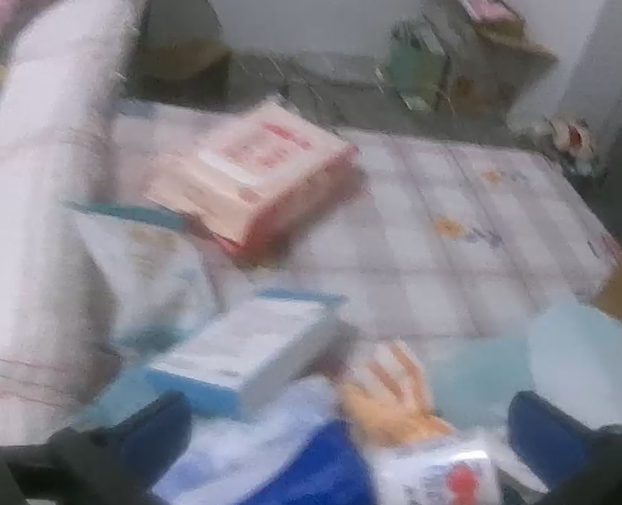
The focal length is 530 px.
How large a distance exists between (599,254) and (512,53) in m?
1.250

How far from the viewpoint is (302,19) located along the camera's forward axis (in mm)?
1743

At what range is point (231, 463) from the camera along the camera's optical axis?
24.0cm

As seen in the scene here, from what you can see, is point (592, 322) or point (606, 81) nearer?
point (592, 322)

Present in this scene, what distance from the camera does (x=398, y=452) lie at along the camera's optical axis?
259mm

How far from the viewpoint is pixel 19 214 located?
325mm

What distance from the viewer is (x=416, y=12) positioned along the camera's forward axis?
178.0 centimetres

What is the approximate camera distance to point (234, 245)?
0.404 meters

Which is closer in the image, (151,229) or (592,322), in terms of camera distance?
(592,322)

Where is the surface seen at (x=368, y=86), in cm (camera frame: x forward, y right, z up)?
(175.2, 19.2, 57.8)

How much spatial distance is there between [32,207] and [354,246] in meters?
0.271

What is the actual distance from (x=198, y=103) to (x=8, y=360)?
1.195 meters

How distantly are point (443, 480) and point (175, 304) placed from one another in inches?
7.89

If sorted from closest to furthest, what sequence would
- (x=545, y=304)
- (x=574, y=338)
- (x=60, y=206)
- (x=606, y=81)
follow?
(x=574, y=338) < (x=60, y=206) < (x=545, y=304) < (x=606, y=81)

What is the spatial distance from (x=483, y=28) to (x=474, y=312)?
1.382 meters

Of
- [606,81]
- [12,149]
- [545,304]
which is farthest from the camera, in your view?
[606,81]

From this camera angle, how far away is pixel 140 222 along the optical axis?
364mm

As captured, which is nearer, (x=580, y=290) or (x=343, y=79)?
(x=580, y=290)

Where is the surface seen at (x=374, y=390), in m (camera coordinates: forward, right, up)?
(0.312, 0.038, -0.084)

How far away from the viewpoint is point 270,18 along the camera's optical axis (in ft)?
5.646

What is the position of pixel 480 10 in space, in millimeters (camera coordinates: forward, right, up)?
(1533, 542, 805)

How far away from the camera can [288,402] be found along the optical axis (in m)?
0.278

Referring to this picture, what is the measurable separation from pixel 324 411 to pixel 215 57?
126.7cm
